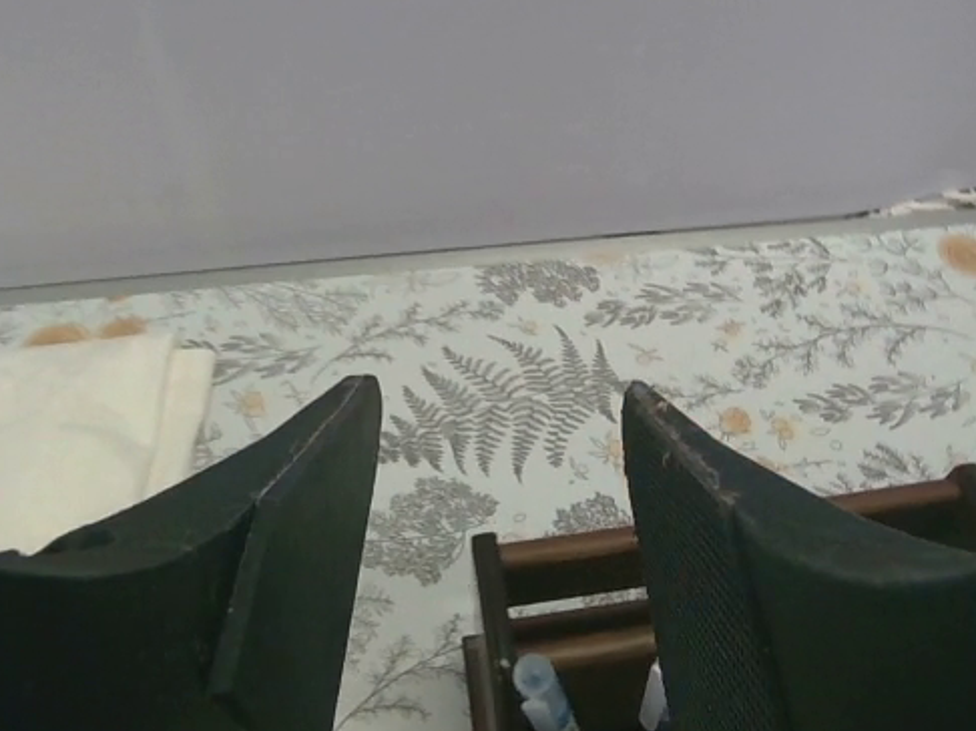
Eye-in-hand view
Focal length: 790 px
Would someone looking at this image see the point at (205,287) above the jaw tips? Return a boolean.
true

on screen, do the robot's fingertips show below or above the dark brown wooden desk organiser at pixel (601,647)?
above

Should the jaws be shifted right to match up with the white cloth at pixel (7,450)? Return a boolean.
false

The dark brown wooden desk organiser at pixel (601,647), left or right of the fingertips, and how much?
3.3 centimetres to the right

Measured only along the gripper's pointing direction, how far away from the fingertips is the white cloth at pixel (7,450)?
11.8 centimetres

